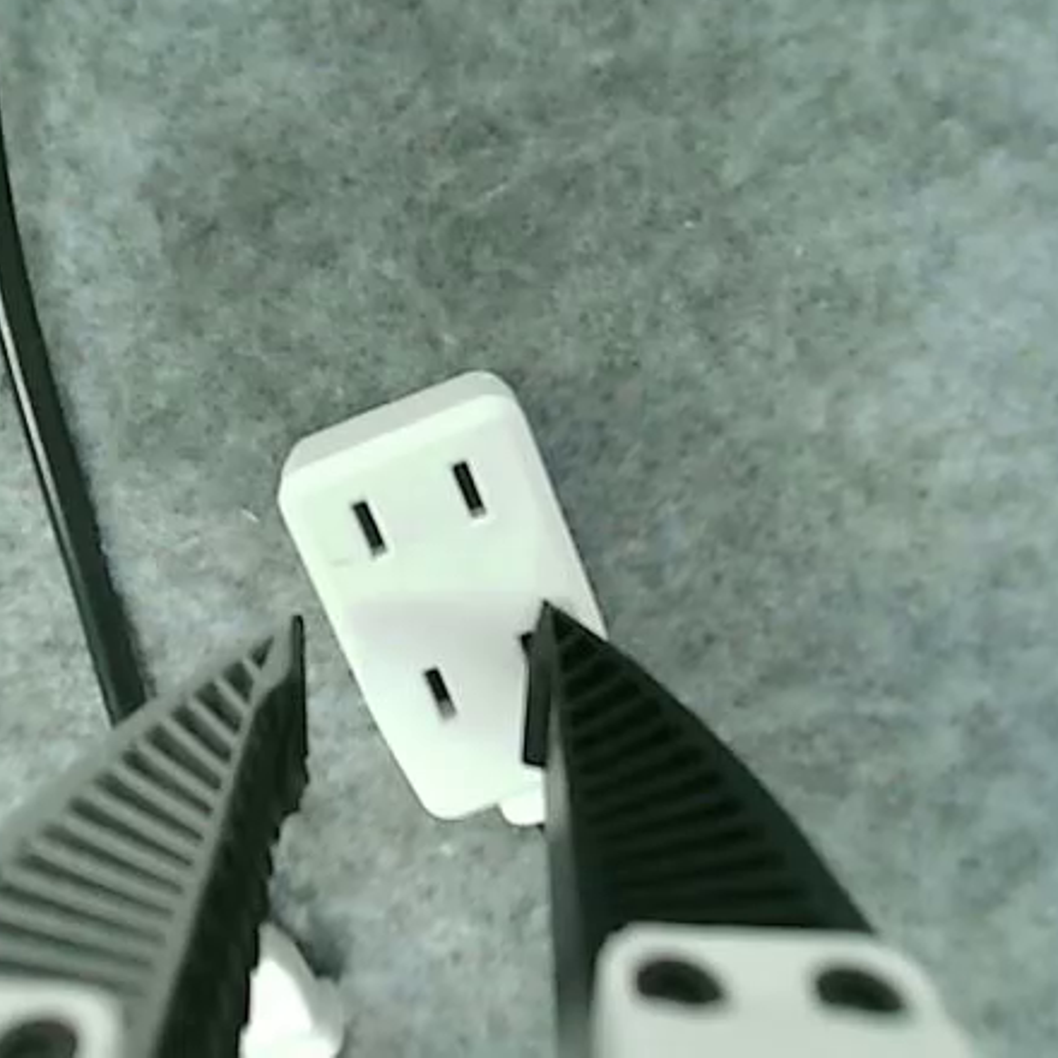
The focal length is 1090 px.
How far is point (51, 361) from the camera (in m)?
0.129
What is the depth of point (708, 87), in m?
0.122
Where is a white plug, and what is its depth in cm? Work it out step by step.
Location: (421, 515)
Edges: (346, 660), (580, 566)
Span in pixels = √((580 - 346)² + (660 - 566)²) = 252 px
Actual span ≈ 2.8 cm
Depth = focal length · actual span / span in pixels = 1090 · 2.8 / 252 = 12.1 cm
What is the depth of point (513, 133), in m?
0.123
